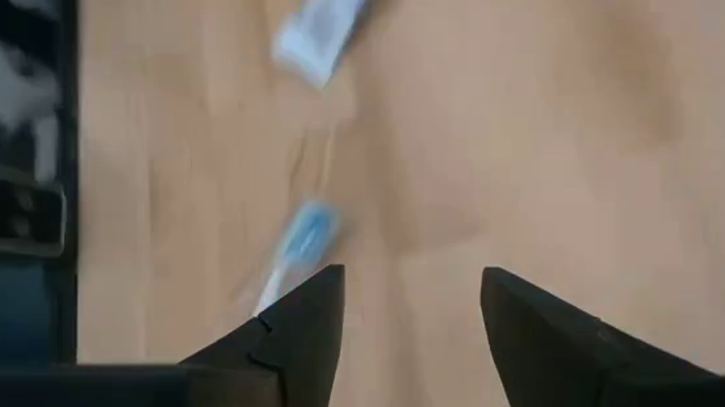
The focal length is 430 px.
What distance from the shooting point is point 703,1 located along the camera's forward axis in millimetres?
186

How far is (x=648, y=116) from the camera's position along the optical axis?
0.599 ft

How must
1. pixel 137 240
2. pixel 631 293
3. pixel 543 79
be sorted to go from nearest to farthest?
pixel 631 293 → pixel 543 79 → pixel 137 240

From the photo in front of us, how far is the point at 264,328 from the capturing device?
70 millimetres

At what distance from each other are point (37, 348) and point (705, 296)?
13.64 inches

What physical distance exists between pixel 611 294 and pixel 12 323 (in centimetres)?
32.8

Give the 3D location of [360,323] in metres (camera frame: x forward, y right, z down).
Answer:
(0.203, -0.001, 0.057)

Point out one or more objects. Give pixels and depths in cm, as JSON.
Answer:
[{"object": "tube", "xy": [326, 28], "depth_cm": 23.5}]

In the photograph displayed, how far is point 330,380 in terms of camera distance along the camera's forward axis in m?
0.091

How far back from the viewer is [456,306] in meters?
0.190

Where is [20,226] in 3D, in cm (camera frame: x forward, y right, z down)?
(24.6, -19.2, 1.3)

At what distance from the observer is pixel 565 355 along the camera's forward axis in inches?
2.58

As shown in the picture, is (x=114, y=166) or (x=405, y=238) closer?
(x=405, y=238)

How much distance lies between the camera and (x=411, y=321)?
195mm

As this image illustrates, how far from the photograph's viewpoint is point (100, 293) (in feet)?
0.847

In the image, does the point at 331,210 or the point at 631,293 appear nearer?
the point at 631,293

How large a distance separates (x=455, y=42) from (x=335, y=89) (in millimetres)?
69

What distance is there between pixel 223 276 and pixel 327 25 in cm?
14.8
